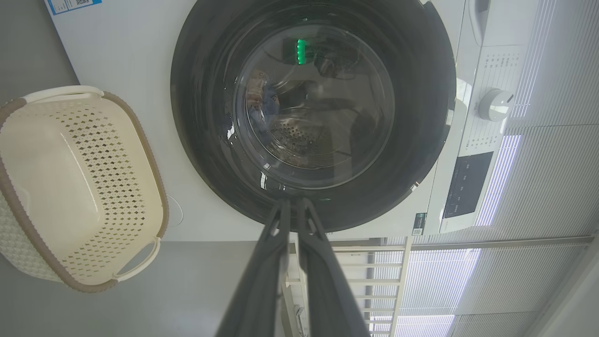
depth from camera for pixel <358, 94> 41.1 centimeters.
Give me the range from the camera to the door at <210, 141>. 42.7 centimeters.
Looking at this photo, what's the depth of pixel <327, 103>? 42.7 centimeters.
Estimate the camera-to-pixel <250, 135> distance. 45.8 centimeters.
